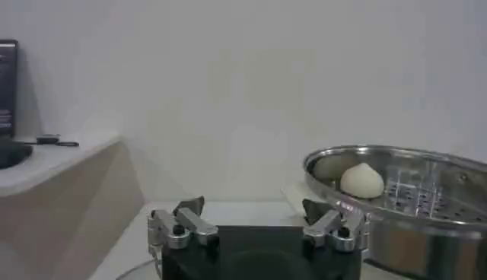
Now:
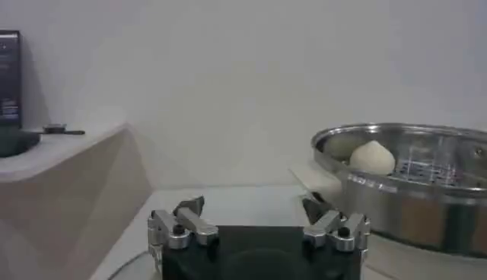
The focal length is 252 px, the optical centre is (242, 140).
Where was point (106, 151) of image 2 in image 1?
[99, 161]
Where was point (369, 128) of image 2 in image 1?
[359, 149]
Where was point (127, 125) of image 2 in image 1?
[121, 138]
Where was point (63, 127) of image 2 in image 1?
[56, 138]
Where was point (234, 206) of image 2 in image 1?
[226, 221]
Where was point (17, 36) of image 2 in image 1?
[15, 45]
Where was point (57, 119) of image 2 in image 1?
[51, 129]
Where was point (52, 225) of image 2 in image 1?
[40, 235]
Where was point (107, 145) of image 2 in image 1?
[101, 156]
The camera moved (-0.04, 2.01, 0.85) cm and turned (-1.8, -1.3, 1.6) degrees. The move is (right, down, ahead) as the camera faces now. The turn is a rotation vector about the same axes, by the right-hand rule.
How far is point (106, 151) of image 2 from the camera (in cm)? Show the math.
Match in image 1: (99, 161)
Lens distortion: small
Without the rotation = (99, 161) rotated by (1.8, 1.3, -1.6) degrees = (107, 157)
Parallax in y = 157 - 151 = 6 px, too small to triangulate
Depth: about 73.8 cm
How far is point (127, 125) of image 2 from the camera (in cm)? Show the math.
Match in image 1: (121, 138)
Lens distortion: small
Without the rotation = (121, 138) rotated by (1.8, 1.3, -1.6) degrees = (128, 133)
Parallax in y = 133 - 125 = 8 px, too small to triangulate
Depth: about 72.0 cm
